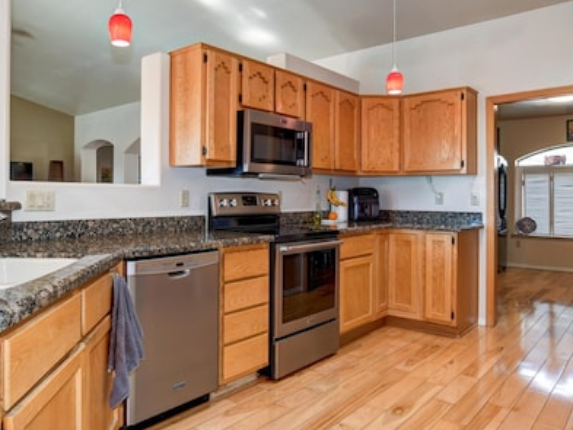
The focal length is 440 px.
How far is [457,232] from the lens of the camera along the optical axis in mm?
3642

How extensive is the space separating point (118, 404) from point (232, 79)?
2.00 m

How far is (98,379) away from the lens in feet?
5.31

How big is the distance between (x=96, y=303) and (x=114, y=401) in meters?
0.45

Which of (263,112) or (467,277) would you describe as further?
(467,277)

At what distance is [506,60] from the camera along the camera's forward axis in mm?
3976

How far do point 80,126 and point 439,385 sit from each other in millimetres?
8077

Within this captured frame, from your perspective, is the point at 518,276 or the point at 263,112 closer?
the point at 263,112

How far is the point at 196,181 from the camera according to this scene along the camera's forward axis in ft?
9.96

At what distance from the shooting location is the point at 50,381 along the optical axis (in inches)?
46.1

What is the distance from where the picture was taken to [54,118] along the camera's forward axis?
8031 millimetres

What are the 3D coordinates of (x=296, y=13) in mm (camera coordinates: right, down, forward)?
(82, -1802, 3802)

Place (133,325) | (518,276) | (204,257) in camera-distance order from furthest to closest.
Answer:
1. (518,276)
2. (204,257)
3. (133,325)

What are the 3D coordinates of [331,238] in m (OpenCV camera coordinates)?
(0.30, 0.15, 3.10)

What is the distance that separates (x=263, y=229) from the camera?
3.09 metres

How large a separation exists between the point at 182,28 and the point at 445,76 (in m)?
2.62

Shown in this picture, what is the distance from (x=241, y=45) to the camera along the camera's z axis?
15.3ft

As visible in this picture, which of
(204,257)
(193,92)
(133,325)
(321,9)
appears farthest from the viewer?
(321,9)

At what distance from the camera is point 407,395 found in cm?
267

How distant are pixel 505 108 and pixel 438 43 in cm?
276

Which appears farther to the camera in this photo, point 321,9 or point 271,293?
point 321,9

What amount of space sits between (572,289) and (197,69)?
5493 millimetres

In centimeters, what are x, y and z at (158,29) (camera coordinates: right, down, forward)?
(-136, -197, 436)
